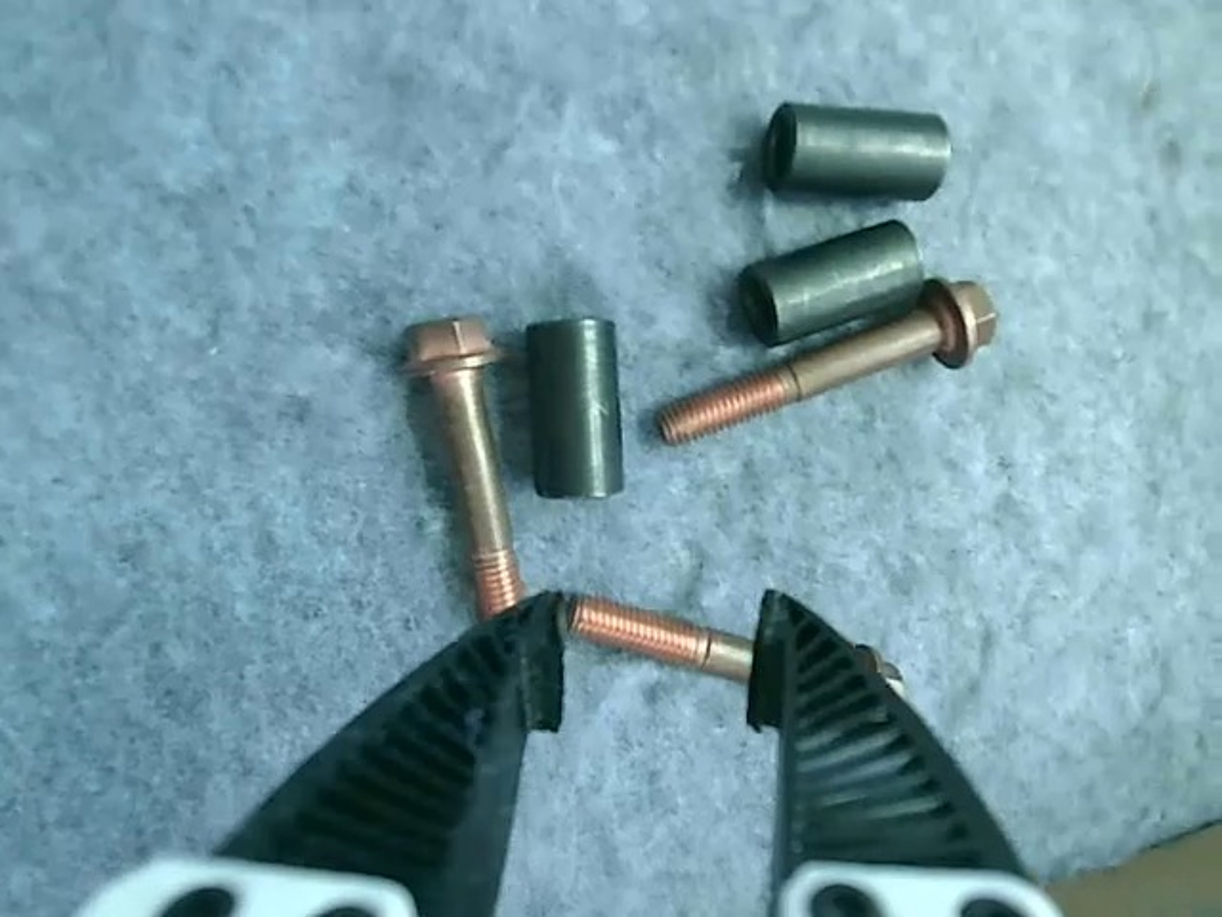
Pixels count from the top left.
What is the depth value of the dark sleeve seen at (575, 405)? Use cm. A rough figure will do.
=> The depth is 16 cm.
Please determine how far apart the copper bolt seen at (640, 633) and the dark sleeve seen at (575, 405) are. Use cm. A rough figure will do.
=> Looks like 5 cm.
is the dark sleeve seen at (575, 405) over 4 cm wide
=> No.
